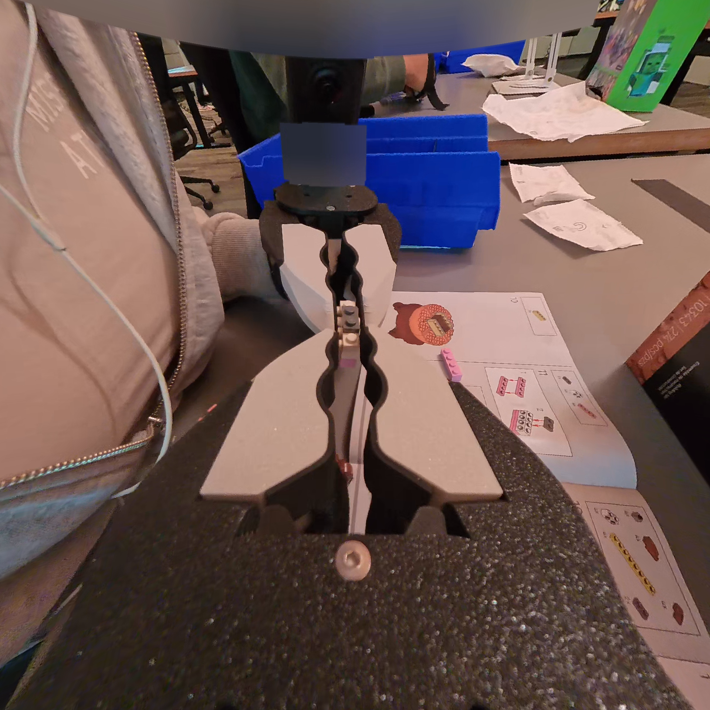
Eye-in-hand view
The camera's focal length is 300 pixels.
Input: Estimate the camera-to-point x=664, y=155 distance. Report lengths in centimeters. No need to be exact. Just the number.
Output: 53
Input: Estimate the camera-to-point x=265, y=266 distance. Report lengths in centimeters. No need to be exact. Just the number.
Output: 31
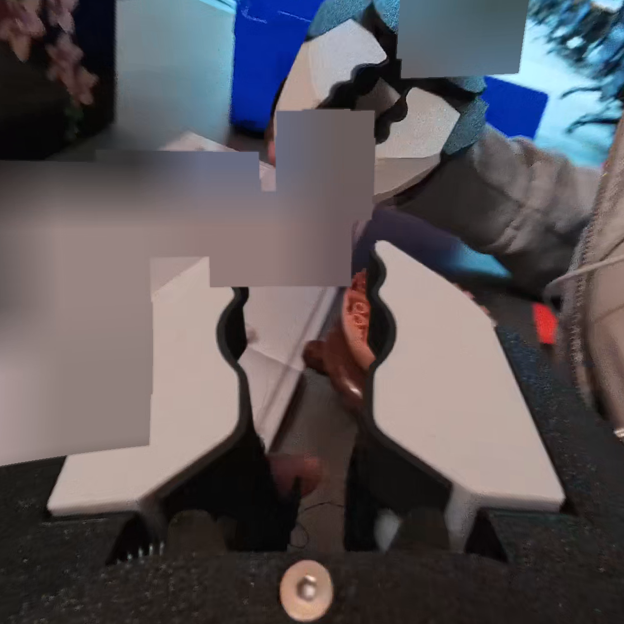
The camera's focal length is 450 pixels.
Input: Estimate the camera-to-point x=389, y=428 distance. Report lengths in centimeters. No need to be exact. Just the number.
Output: 7
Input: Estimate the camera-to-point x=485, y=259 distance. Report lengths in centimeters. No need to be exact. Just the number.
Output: 38
